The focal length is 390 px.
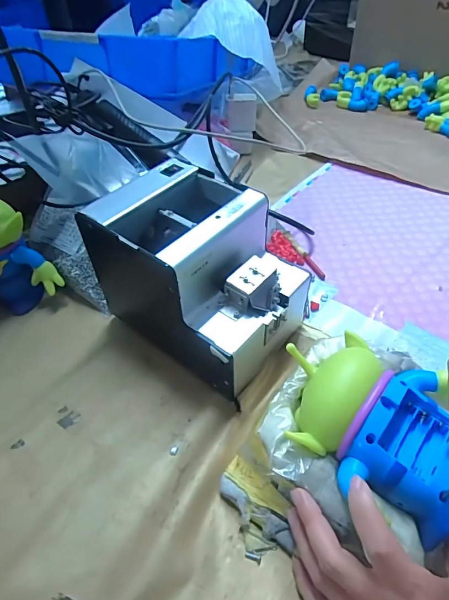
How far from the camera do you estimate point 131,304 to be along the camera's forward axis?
1.440ft

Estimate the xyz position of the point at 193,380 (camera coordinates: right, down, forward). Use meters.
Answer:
(-0.031, 0.080, 0.389)

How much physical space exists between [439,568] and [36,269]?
1.544ft

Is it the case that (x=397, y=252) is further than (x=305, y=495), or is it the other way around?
(x=397, y=252)

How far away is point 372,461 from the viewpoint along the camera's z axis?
0.266 m

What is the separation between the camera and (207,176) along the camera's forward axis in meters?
0.397

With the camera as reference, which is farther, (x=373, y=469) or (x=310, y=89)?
(x=310, y=89)

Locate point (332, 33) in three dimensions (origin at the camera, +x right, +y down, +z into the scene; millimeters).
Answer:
(296, -731, 1070)

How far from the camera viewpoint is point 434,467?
0.261m

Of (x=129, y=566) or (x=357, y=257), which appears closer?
(x=129, y=566)

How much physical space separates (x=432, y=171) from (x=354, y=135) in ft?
0.609

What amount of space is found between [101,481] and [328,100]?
0.901 m

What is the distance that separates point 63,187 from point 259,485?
1.339 ft

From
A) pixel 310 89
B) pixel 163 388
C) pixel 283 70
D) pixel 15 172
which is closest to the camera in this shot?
pixel 163 388

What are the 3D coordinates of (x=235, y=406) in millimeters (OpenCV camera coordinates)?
(10, 100, 365)

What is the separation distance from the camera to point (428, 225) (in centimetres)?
55.0

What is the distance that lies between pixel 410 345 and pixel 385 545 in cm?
23.2

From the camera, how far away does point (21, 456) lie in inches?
13.80

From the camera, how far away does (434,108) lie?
0.776m

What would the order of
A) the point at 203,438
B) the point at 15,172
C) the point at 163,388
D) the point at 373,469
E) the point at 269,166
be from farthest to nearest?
the point at 269,166
the point at 15,172
the point at 163,388
the point at 203,438
the point at 373,469

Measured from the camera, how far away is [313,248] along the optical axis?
20.58 inches

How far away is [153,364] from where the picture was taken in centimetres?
40.5

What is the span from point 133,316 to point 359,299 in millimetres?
262
